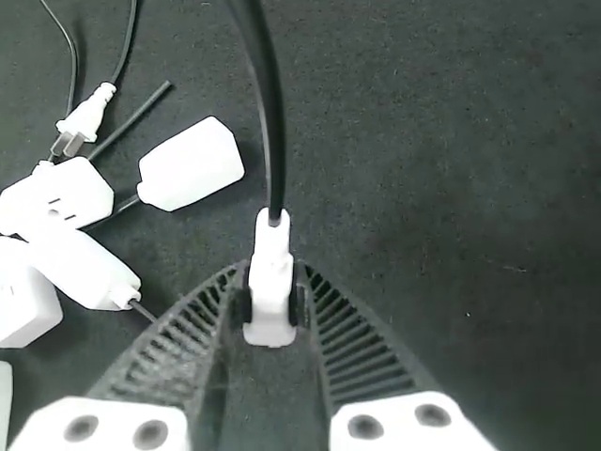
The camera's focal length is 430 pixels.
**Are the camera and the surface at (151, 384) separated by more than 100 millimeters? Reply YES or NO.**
NO

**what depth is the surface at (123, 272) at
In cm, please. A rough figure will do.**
20 centimeters

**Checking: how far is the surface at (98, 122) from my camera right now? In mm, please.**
248 millimeters

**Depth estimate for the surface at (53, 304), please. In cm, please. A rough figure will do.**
20 centimeters

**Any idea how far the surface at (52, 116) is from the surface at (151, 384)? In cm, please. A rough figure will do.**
24 centimeters

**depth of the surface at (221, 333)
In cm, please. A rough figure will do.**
10 centimeters

